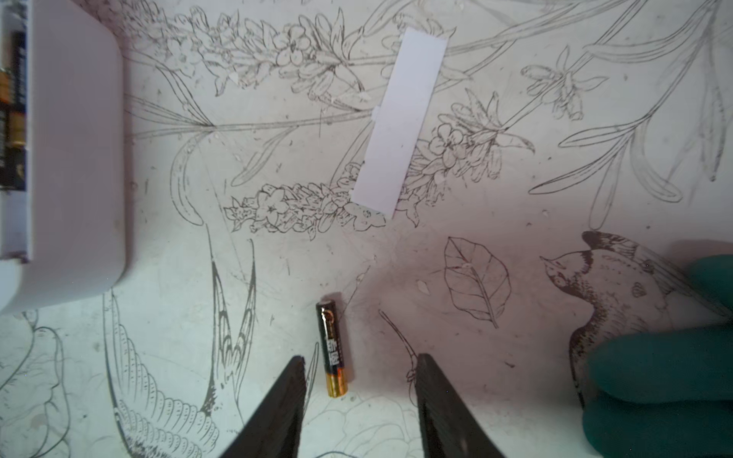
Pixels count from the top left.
Q1. Length of the loose strip (longest side)?
A: 0.059 meters
B: 0.036 meters
C: 0.096 meters
A1. C

Q2. Do you know how wide the loose strip is (meters)?
A2. 0.024 meters

Q3. Distance of the battery from the lens?
A: 0.129 meters
B: 0.064 meters
A3. A

Q4. Tell me the distance from the camera to the glove.
A: 0.117 meters
B: 0.225 meters
A4. A

